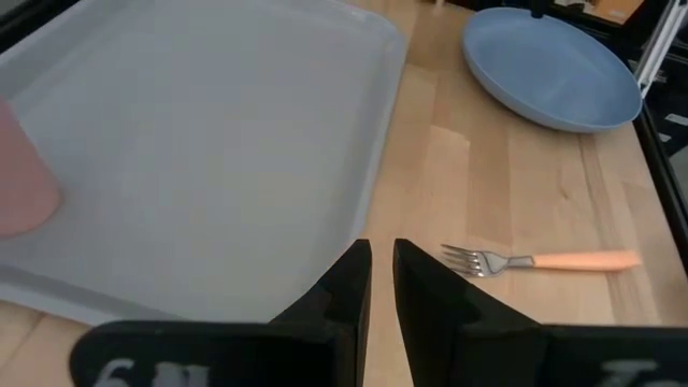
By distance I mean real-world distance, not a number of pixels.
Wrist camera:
distance between the point at <605, 171> and the point at <26, 19>	689 millimetres
viewer distance to the point at <295, 306>	66 millimetres
which farther the point at <26, 19> or the point at <649, 118>	the point at <649, 118>
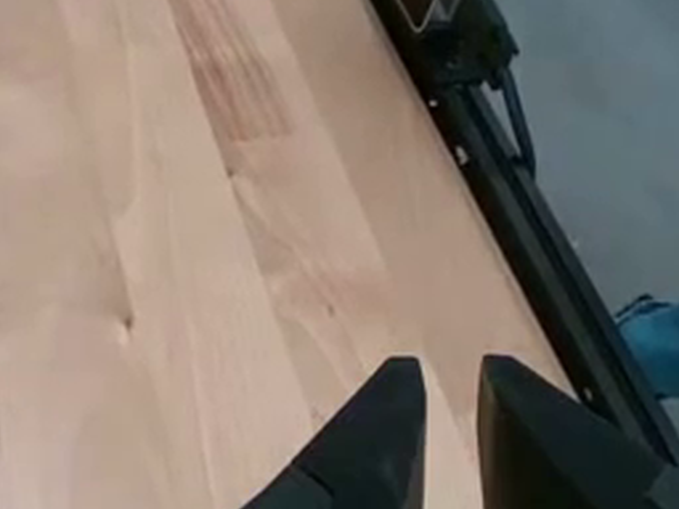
distance between the point at <571, 43> and the point at <269, 197>	1467 millimetres
viewer distance to the point at <571, 43>	1670 millimetres
which farther the point at <314, 261> or the point at <598, 486>	the point at <314, 261>
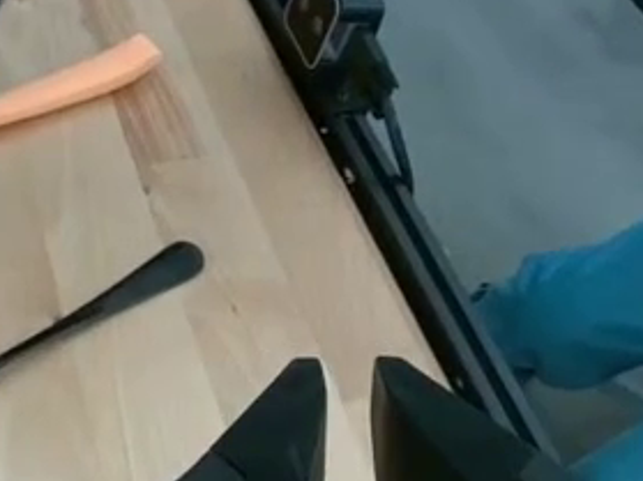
distance between the point at <296, 353> and the point at <97, 58>	178 millimetres
viewer distance to the point at <296, 353>	308 millimetres
which farther the point at <607, 201> or the point at <190, 104>	the point at <607, 201>
